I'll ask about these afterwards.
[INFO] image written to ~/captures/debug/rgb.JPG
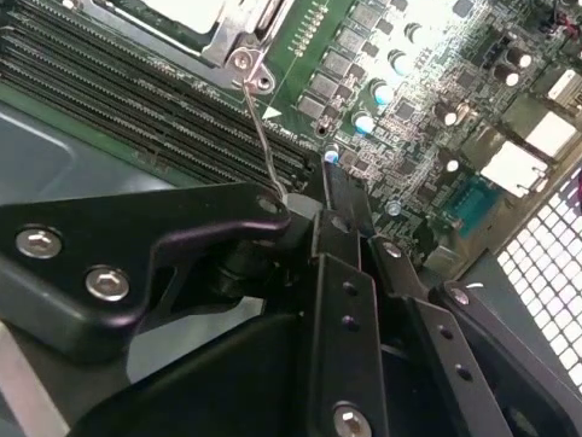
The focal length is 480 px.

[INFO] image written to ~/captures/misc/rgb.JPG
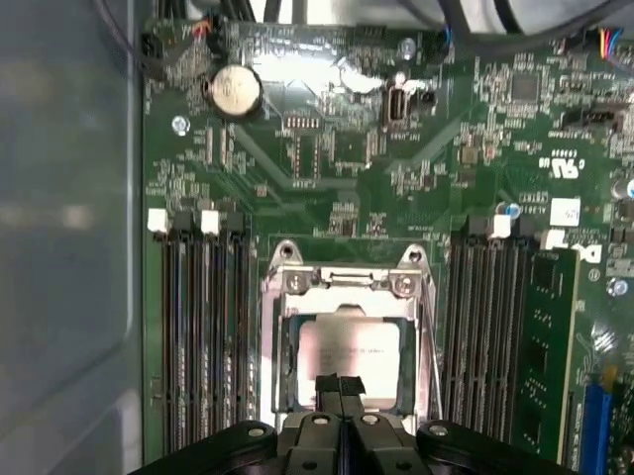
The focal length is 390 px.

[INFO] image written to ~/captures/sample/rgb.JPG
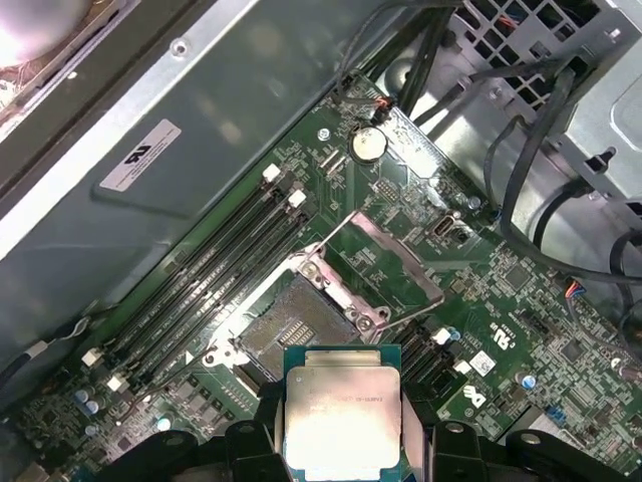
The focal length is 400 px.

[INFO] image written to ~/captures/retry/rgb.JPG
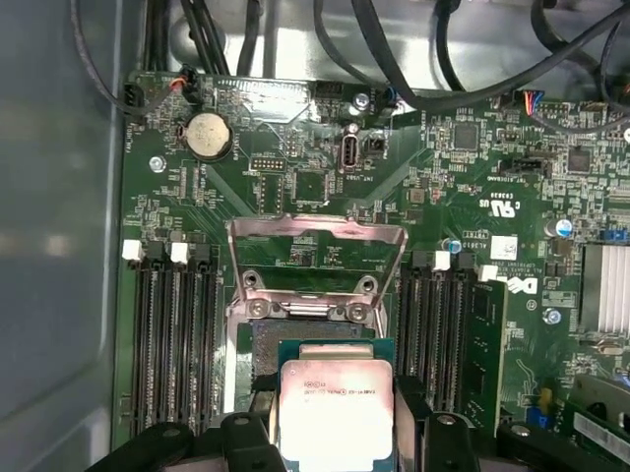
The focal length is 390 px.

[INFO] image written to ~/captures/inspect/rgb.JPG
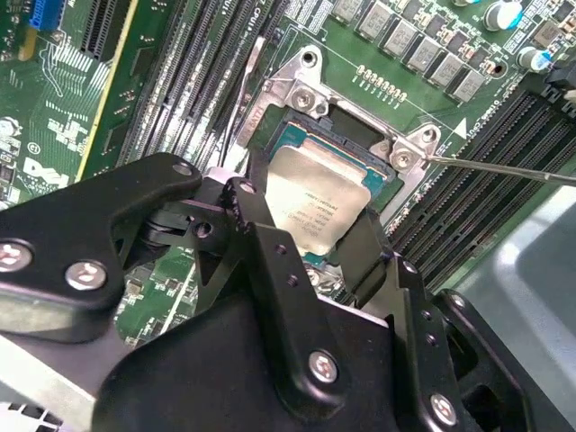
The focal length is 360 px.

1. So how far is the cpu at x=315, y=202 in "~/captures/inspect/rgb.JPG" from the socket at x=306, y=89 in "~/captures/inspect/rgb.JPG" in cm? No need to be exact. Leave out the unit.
4
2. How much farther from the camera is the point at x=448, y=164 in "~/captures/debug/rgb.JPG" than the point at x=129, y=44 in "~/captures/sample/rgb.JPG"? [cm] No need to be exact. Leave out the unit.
12
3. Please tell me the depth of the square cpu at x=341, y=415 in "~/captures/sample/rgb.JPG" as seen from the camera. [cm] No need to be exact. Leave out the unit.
14
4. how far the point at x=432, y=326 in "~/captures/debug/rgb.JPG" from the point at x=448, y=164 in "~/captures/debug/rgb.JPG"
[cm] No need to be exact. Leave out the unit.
13
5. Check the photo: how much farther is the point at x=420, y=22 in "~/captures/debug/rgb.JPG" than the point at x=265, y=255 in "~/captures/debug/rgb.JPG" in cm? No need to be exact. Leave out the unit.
8
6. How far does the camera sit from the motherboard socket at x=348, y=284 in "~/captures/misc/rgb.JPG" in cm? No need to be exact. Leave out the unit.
17
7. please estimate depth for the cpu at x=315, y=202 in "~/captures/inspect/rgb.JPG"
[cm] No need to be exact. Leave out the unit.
14
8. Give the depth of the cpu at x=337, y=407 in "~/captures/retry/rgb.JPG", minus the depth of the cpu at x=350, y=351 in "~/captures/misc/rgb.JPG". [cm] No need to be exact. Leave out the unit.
-3
